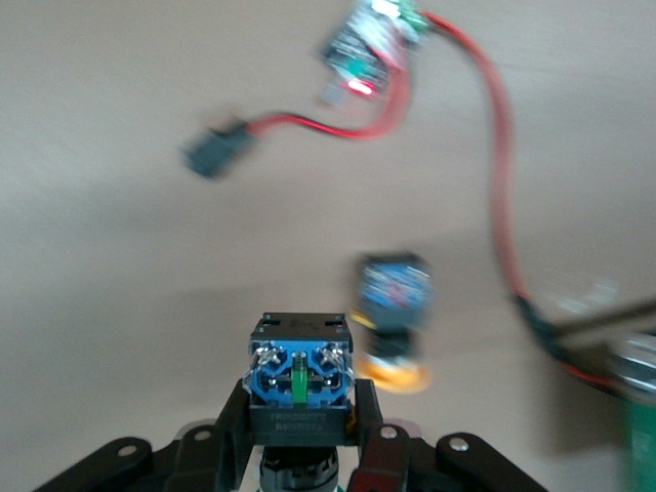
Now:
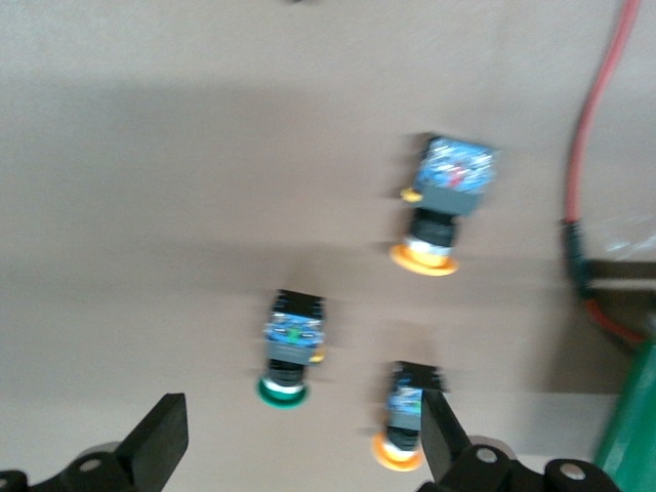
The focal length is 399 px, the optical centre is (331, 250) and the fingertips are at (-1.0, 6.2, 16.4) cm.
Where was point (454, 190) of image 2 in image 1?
[398, 305]
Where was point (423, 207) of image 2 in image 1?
[377, 328]
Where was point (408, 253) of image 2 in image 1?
[378, 371]
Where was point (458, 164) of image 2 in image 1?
[393, 282]
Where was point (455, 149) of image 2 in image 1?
[385, 270]
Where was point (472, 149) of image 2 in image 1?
[399, 266]
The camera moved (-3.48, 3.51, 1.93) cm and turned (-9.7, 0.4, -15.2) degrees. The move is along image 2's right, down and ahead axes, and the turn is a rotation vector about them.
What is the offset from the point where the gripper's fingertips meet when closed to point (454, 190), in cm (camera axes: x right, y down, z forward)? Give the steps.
Same point in image 1: (398, 305)
Lens distortion: small
With the camera's turn undone = (398, 305) rotated by (9.7, -0.4, 15.2) degrees = (387, 253)
Parallax in x = 387 − 454 = -67 px
Pixels from centre = 387 − 331 = 56 px
Depth = (focal length × move right − pixels from centre × move ahead) ÷ parallax = (399 × (-3.48) − 56 × 1.93) ÷ (-67) = (-1388.52 − 108.08) ÷ (-67) = -1496.6 ÷ (-67) = 22.3 cm
Right of the camera = (x − centre x) × depth ÷ focal length = (454 − 331) × 22.3 ÷ 399 = 6.9 cm
Down from the camera = (y − centre y) × depth ÷ focal length = (190 − 250) × 22.3 ÷ 399 = -3.4 cm
Offset = (right, down, depth) − fingertips = (6.9, -3.4, 22.3) − (-1.0, 6.2, 16.4) = (7.9, -9.6, 5.9) cm
Is that point where the fingertips would close? no
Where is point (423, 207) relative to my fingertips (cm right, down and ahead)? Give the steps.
Same point in image 1: (377, 328)
Lens distortion: small
With the camera's turn undone = (377, 328) rotated by (9.7, -0.4, 15.2) degrees = (361, 269)
Parallax in x = 361 − 423 = -62 px
Pixels from centre = 361 − 331 = 30 px
Depth = (focal length × move right − pixels from centre × move ahead) ÷ parallax = (399 × (-3.48) − 30 × 1.93) ÷ (-62) = (-1388.52 − 57.9) ÷ (-62) = -1446.42 ÷ (-62) = 23.3 cm
Right of the camera = (x − centre x) × depth ÷ focal length = (423 − 331) × 23.3 ÷ 399 = 5.4 cm
Down from the camera = (y − centre y) × depth ÷ focal length = (207 − 250) × 23.3 ÷ 399 = -2.5 cm
Offset = (right, down, depth) − fingertips = (5.4, -2.5, 23.3) − (-1.0, 6.2, 16.4) = (6.4, -8.7, 6.9) cm
Is that point where the fingertips would close? no
